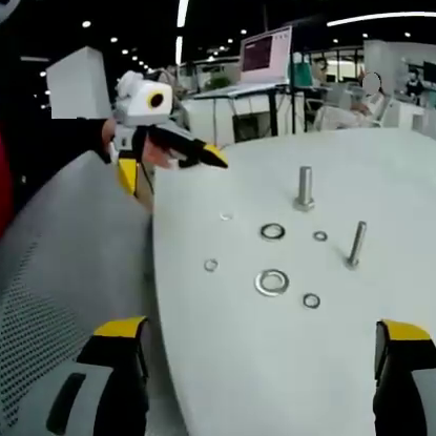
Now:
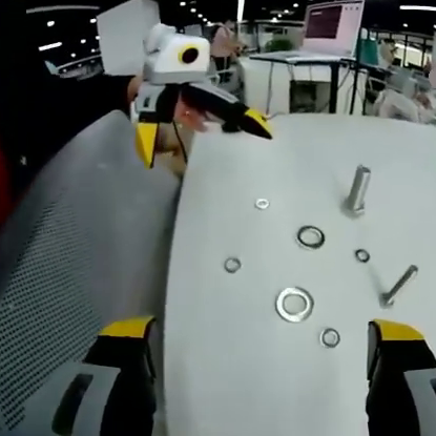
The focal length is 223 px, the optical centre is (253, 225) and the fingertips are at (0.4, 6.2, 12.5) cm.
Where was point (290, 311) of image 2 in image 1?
[269, 288]
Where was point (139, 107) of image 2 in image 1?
[118, 146]
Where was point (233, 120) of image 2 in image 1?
[193, 154]
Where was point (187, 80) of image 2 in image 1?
[154, 122]
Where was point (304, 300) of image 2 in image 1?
[279, 278]
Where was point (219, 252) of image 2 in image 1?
[197, 258]
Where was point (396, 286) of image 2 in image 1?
[354, 246]
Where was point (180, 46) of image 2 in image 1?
[148, 92]
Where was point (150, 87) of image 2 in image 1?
[124, 129]
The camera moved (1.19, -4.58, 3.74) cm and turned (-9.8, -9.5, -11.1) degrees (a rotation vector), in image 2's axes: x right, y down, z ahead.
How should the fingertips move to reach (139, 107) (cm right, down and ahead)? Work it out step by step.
In image 1: (118, 146)
Lens distortion: too large to triangulate
Depth ≈ 18.5 cm
Right of the camera ≈ -11.8 cm
Down from the camera ≈ -12.2 cm
Offset = (right, down, depth) - fingertips = (-11.8, -12.2, 18.5) - (0.4, 6.2, 12.5) = (-12.2, -18.4, 6.0) cm
If I closed now, would that point be between the fingertips? no
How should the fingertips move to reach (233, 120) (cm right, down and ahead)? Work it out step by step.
In image 1: (193, 154)
Lens distortion: too large to triangulate
Depth ≈ 26.3 cm
Right of the camera ≈ -2.5 cm
Down from the camera ≈ -13.5 cm
Offset = (right, down, depth) - fingertips = (-2.5, -13.5, 26.3) - (0.4, 6.2, 12.5) = (-2.9, -19.7, 13.8) cm
If I closed now, would that point be between the fingertips? no
